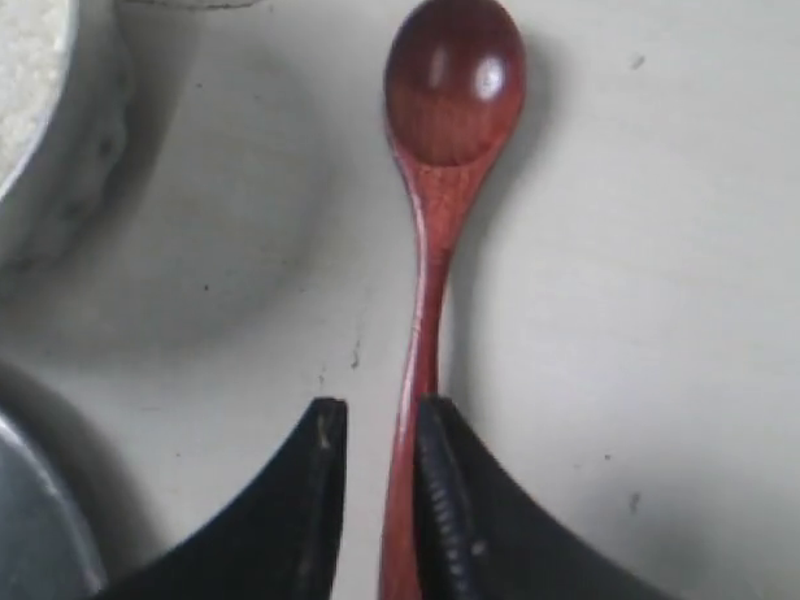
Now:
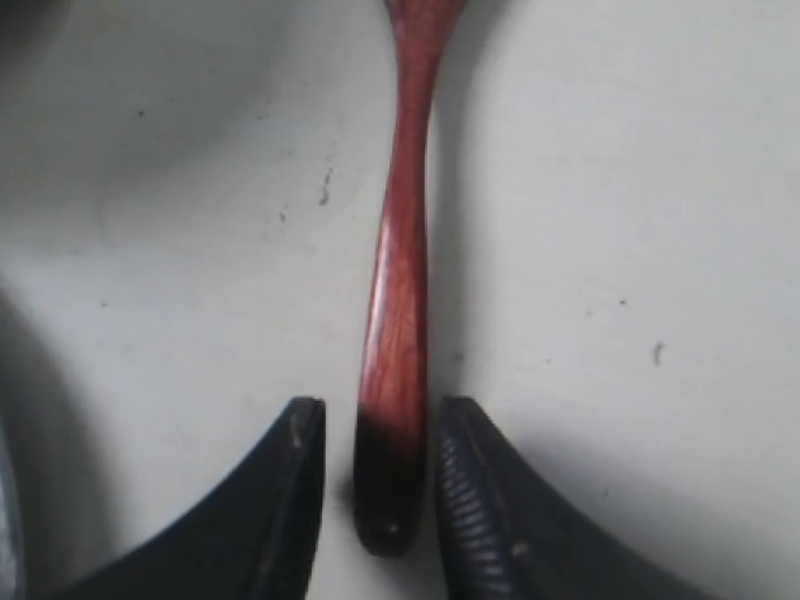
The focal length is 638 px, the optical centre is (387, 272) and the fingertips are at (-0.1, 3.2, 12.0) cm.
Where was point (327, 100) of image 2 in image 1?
[357, 275]
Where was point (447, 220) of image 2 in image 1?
[459, 381]
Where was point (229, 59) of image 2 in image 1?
[274, 239]
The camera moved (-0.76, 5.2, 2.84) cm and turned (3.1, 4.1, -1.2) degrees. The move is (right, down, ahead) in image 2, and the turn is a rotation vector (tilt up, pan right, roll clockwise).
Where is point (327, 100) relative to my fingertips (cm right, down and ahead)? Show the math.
In image 1: (357, 275)
Lens distortion: small
With the camera's turn undone = (357, 275) rotated by (-3.1, -4.1, 1.2) degrees = (310, 309)
Shift in y = 309 - 100 = 209 px
Pixels from centre = 309 - 272 = 37 px
Depth = (focal length · move down - pixels from centre · move ahead) / shift = (638 · 5.2 - 37 · 2.84) / 209 = (3317.6 - 105.08) / 209 = 3212.52 / 209 = 15.4 cm
Right of the camera = (x - centre x) · depth / focal length = (327 - 387) · 15.4 / 638 = -1.4 cm
Down from the camera = (y - centre y) · depth / focal length = (100 - 272) · 15.4 / 638 = -4.2 cm
From the fingertips = (right, down, depth) - fingertips = (-1.4, -4.2, 15.4) - (-0.1, 3.2, 12.0) = (-1.3, -7.4, 3.4) cm
Between the fingers? no
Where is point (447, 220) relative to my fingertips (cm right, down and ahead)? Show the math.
In image 1: (459, 381)
Lens distortion: small
With the camera's turn undone = (459, 381) rotated by (-3.1, -4.1, 1.2) degrees = (411, 417)
Shift in y = 417 - 220 = 197 px
Pixels from centre = 417 - 272 = 145 px
Depth = (focal length · move down - pixels from centre · move ahead) / shift = (638 · 5.2 - 145 · 2.84) / 197 = (3317.6 - 411.8) / 197 = 2905.8 / 197 = 14.8 cm
Right of the camera = (x - centre x) · depth / focal length = (447 - 387) · 14.8 / 638 = 1.4 cm
Down from the camera = (y - centre y) · depth / focal length = (220 - 272) · 14.8 / 638 = -1.2 cm
From the fingertips = (right, down, depth) - fingertips = (1.4, -1.2, 14.8) - (-0.1, 3.2, 12.0) = (1.5, -4.4, 2.8) cm
Between the fingers? no
